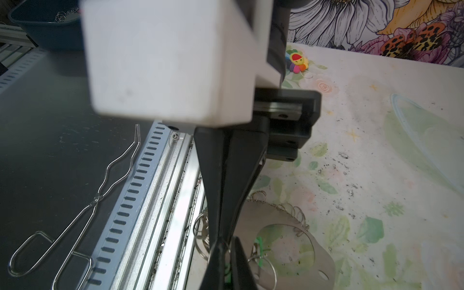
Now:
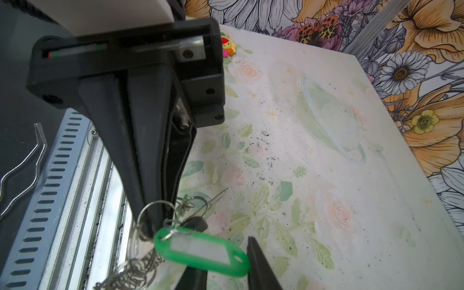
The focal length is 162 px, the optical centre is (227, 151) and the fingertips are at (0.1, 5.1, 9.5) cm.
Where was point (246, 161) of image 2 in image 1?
[319, 184]
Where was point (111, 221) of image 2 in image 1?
[179, 221]
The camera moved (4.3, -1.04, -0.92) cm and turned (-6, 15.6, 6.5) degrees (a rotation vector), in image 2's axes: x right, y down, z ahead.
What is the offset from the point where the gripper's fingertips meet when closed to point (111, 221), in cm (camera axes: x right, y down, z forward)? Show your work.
In image 1: (179, 221)
Lens distortion: small
Without the rotation = (179, 221) rotated by (6, -15.6, -6.5) degrees = (137, 216)
Shift in x = 137 − 111 = 26 px
Pixels from centre = 137 − 227 = -90 px
Depth = (focal length × move right − pixels from centre × move ahead) ÷ shift = (162 × 4.3 − (-90) × (-0.92)) ÷ 26 = (696.6 − 82.8) ÷ 26 = 613.8 ÷ 26 = 23.6 cm
Right of the camera ≈ -16.9 cm
Down from the camera ≈ 9.4 cm
From the fingertips = (right, down, depth) − fingertips = (-16.9, 9.4, 23.6) − (0.1, 5.1, 9.5) = (-17.0, 4.3, 14.1) cm
Would the fingertips close on that exact spot? no
